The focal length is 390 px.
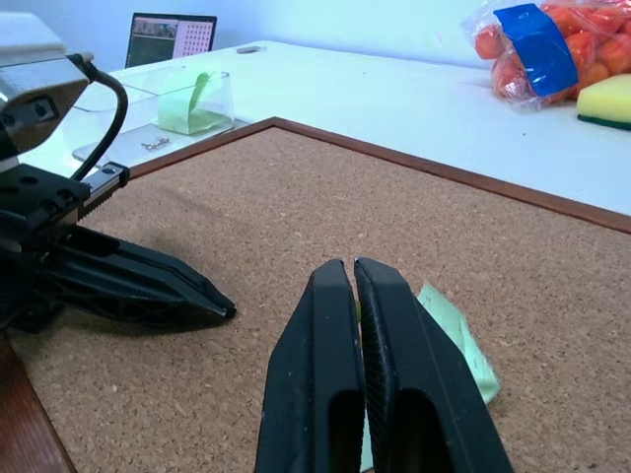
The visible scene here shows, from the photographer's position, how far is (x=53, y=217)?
146mm

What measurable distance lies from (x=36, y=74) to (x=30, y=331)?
109 mm

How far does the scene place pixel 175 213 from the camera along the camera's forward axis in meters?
0.252

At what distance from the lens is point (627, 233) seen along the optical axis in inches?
8.41

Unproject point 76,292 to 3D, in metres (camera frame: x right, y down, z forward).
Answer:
(-0.092, 0.022, 0.152)

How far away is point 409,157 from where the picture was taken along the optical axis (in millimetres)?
302

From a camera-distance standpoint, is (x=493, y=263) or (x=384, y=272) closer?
(x=384, y=272)

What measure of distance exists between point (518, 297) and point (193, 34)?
36.35 inches

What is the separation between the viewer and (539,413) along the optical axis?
0.132 meters

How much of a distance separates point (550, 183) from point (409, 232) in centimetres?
11.9

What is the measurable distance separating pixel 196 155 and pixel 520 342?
0.907 ft

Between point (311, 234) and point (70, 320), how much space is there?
5.01 inches

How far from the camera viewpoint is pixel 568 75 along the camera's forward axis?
0.376 m

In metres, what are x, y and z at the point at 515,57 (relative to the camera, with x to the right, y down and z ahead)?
(0.204, -0.179, 0.384)

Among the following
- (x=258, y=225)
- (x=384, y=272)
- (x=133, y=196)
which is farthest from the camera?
(x=133, y=196)

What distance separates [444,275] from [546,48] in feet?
1.030

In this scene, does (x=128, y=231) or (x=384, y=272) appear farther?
(x=128, y=231)

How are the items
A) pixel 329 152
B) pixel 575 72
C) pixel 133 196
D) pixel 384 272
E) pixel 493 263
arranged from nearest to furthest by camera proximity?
pixel 384 272 < pixel 493 263 < pixel 133 196 < pixel 329 152 < pixel 575 72

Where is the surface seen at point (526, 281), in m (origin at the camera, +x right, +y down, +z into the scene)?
(0.104, 0.022, 0.186)

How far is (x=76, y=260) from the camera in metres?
0.155

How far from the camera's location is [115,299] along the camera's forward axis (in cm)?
15.3

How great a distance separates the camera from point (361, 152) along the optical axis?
1.048 feet

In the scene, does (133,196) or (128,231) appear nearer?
(128,231)
